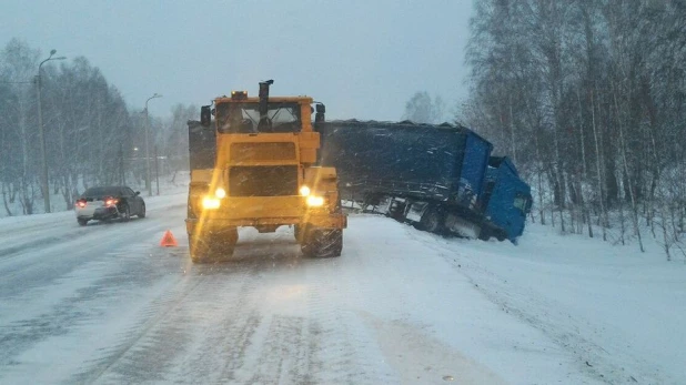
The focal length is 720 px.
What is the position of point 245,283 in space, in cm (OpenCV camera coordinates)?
(-140, 131, 1039)

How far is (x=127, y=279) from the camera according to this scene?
11273mm

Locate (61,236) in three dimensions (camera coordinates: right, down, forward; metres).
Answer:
(-8.17, 1.29, 20.89)

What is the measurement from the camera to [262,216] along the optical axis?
11938 mm

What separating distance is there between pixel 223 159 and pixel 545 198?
26.8 m

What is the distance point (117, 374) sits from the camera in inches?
236

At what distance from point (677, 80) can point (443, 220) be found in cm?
821

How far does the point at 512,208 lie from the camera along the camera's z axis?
77.5 ft

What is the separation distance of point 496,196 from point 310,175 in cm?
1195

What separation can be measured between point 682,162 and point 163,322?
17987mm

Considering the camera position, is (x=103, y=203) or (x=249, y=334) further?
(x=103, y=203)

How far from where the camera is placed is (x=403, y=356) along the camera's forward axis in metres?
6.22

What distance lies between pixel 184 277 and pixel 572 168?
22133 millimetres

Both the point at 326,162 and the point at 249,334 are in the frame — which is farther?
the point at 326,162

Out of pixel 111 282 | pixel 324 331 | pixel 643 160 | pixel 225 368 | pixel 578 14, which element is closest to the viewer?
pixel 225 368

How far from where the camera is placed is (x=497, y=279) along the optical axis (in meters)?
12.7

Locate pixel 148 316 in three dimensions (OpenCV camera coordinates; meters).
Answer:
(-2.23, 1.42, 8.23)

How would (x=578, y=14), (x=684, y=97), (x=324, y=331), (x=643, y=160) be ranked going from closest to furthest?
(x=324, y=331) < (x=684, y=97) < (x=643, y=160) < (x=578, y=14)

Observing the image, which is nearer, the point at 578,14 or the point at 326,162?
the point at 326,162

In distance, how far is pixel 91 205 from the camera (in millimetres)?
26000

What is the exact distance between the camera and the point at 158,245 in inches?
641

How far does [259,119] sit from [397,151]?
420 inches

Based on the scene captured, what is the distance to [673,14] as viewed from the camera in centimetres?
2055
